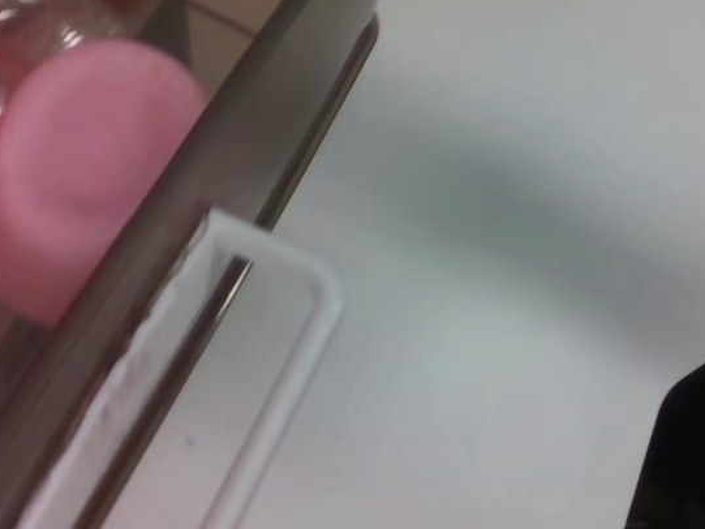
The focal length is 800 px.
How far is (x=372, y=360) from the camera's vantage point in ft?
1.296

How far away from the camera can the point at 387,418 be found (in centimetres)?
38.8

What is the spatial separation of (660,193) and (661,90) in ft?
0.205

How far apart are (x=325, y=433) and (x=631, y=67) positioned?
0.270 metres

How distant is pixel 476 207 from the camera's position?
423 mm

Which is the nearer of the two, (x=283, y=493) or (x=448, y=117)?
(x=283, y=493)

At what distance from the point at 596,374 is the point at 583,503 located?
6.4 centimetres

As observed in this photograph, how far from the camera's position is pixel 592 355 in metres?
0.408

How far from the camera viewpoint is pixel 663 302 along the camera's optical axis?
420 mm

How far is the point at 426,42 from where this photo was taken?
455 millimetres

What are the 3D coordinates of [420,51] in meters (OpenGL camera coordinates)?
(0.038, 0.121, -0.452)

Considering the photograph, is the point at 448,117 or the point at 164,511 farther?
the point at 448,117

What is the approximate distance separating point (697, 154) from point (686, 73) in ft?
0.161

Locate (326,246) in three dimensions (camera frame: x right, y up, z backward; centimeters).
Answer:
(-1.3, 0.9, -40.9)

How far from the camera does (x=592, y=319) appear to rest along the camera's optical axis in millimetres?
413

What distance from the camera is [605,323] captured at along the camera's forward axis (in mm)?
413

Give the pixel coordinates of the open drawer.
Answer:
[240,121]
